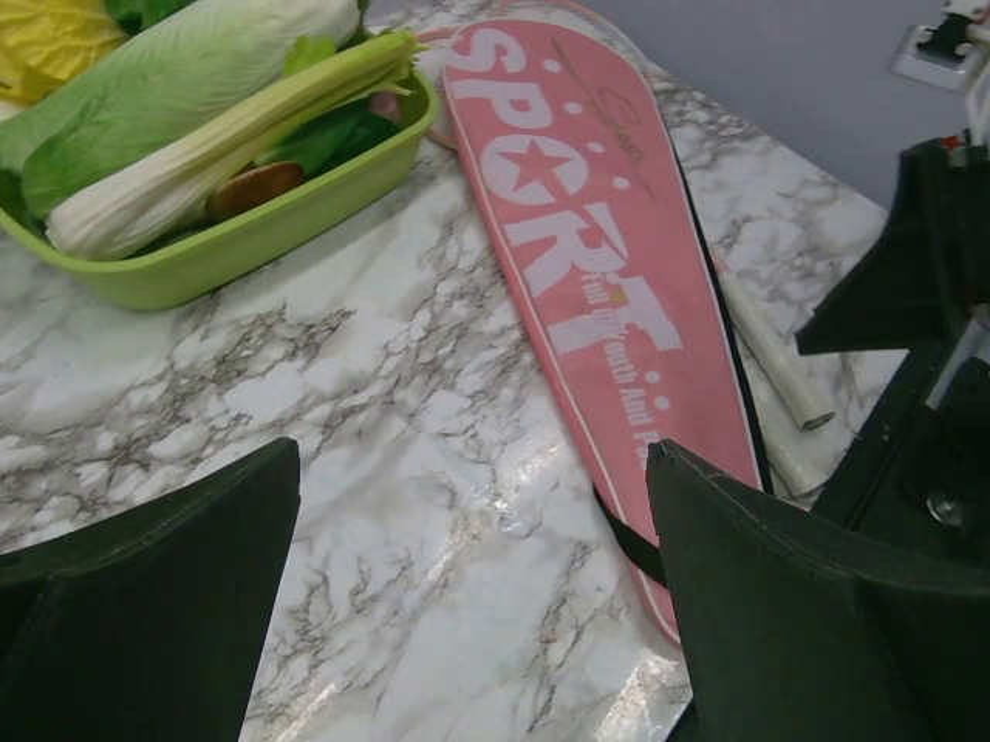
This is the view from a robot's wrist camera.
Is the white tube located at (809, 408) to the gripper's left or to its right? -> right
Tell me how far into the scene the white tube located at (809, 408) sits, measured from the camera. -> 501 mm
